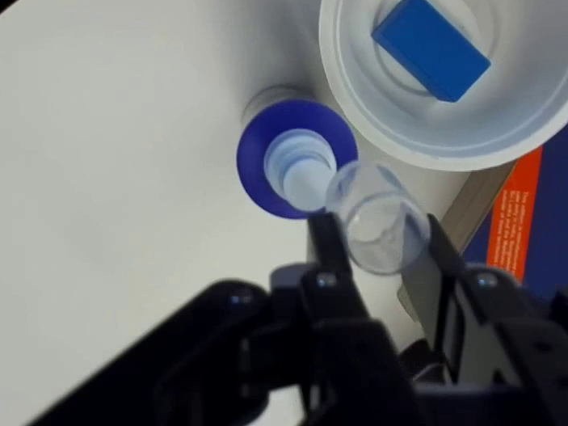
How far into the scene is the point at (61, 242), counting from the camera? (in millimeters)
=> Roughly 404mm.
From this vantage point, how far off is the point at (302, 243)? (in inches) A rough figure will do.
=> Roughly 16in.
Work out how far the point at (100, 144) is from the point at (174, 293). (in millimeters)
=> Roughly 115mm.
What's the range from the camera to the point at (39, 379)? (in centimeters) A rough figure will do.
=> Roughly 43cm.
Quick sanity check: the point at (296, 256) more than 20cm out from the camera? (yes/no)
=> Yes.
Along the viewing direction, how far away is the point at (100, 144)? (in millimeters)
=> Roughly 388mm.
